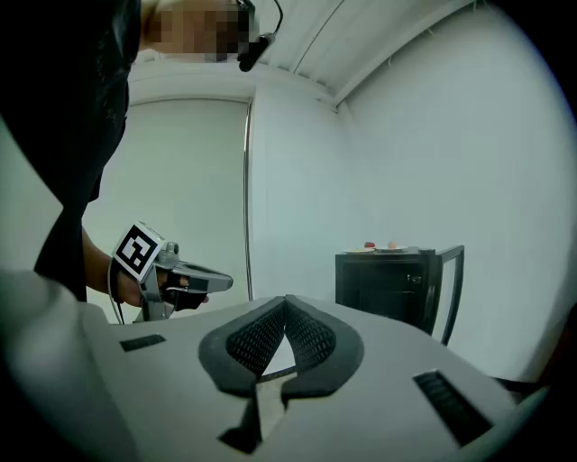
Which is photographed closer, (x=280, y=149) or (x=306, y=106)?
(x=280, y=149)

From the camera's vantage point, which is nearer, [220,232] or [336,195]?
[220,232]

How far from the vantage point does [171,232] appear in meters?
0.751

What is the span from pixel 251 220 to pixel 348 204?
0.929m

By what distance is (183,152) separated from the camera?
2.649 ft

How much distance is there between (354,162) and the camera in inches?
49.32

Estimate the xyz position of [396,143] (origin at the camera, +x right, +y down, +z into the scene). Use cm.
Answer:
(91.5, -72.9, 85.1)

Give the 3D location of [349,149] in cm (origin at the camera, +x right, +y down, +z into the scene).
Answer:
(67.5, -87.7, 129.2)

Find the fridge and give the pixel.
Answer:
(385,287)

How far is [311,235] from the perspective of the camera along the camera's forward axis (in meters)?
1.005

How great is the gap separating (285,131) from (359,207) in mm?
997

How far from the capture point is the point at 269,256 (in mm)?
851

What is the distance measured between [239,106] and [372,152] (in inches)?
53.89

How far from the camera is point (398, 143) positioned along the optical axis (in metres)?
0.832

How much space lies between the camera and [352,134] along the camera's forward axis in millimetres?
1235

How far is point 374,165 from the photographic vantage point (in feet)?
3.503

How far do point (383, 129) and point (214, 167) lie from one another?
150.2cm

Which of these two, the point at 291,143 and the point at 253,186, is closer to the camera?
the point at 253,186
